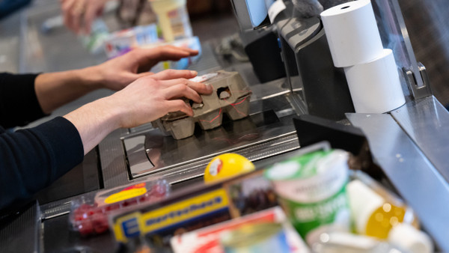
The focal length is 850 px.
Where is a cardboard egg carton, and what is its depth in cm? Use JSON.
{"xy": [210, 106], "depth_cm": 135.6}
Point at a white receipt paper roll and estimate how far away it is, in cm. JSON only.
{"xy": [376, 84], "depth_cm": 123.7}
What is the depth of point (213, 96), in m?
1.35
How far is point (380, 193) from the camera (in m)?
0.86
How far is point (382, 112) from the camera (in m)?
1.25
